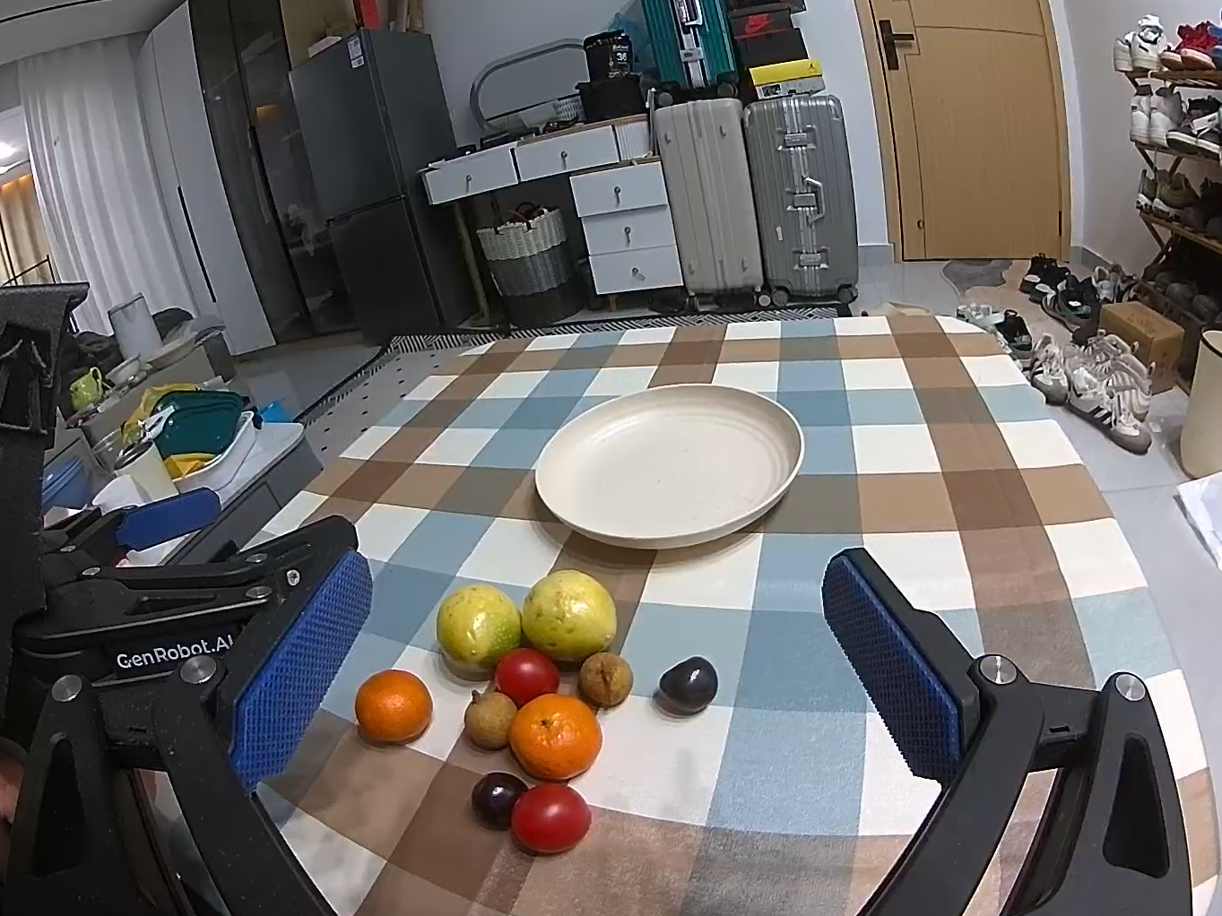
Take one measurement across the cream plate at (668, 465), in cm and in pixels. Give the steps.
Physical size ≈ 17.8 cm
Edges: (538, 491), (803, 442)
Size in the image = √((803 − 538)² + (491 − 442)²) = 269 px
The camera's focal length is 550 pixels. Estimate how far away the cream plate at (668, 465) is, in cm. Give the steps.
Distance = focal length × physical size / size in the image = 550 × 17.8 / 269 = 36.4 cm
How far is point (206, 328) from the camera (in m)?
1.448
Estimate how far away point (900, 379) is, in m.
0.423
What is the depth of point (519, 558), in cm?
32.9
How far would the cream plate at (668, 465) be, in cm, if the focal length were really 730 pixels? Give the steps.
Distance = focal length × physical size / size in the image = 730 × 17.8 / 269 = 48.3 cm
